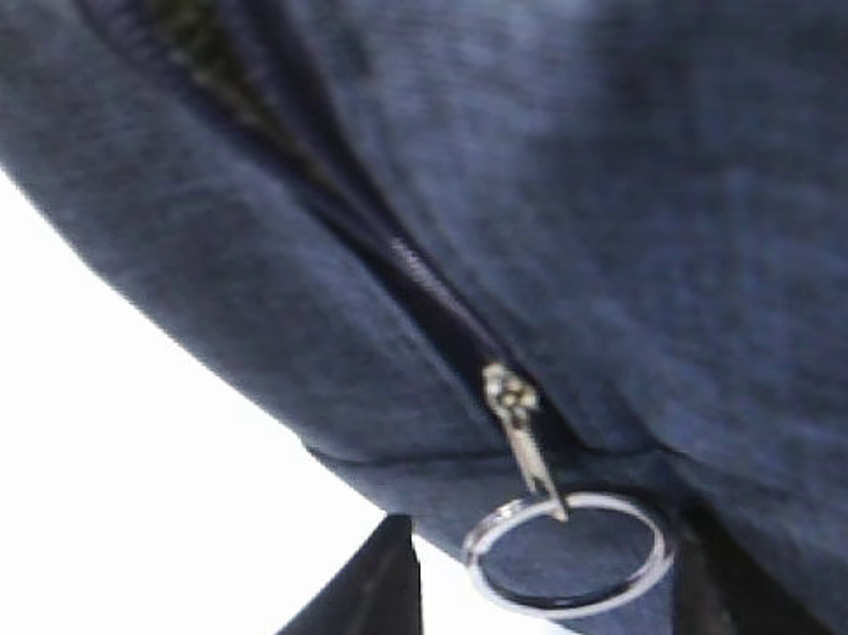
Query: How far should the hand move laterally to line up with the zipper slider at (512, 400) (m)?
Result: Left 0.003 meters.
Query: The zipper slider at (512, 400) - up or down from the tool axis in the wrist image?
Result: Up.
